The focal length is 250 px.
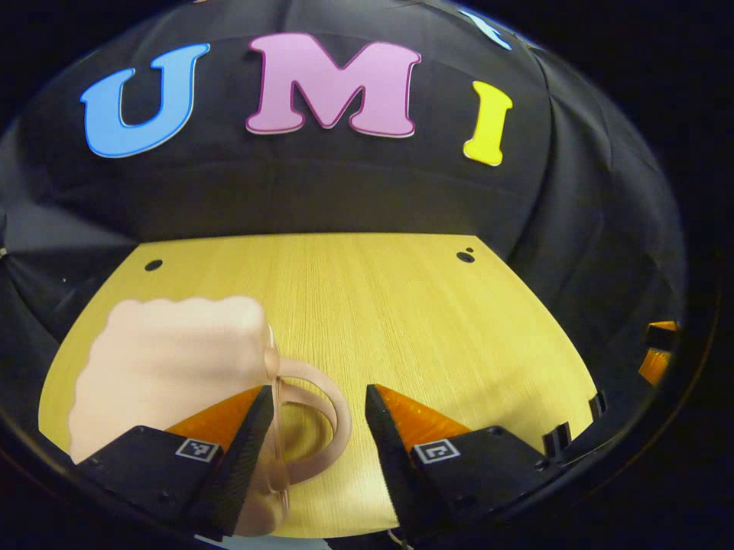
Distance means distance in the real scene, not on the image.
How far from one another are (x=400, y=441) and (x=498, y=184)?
29.48 inches

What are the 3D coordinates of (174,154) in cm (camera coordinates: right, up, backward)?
(-40.2, 31.0, -35.2)

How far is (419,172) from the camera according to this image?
0.533m

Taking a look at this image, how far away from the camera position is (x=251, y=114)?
1.120 feet

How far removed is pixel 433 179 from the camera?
1.818ft

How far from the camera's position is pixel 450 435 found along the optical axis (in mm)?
74

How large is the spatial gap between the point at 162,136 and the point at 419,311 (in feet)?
2.339

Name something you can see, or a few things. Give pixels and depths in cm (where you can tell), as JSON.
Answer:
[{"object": "light wooden table", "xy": [429, 321], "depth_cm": 49.4}, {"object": "looped handle", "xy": [322, 417]}, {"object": "small pale pink suitcase", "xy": [169, 367]}]

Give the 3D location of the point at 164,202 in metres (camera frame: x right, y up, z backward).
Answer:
(-0.495, 0.215, -0.436)

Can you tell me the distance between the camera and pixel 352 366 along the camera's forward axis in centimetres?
37.9

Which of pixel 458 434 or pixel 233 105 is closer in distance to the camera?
pixel 458 434

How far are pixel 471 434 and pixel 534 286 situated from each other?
0.940m

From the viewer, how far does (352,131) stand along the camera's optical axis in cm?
42.9

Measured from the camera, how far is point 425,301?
54.2 cm

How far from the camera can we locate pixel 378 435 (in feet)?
0.300

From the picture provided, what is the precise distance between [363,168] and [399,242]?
0.949 ft

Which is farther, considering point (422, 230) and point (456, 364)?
point (422, 230)

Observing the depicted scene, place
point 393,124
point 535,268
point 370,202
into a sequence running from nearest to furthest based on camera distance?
point 393,124 < point 370,202 < point 535,268
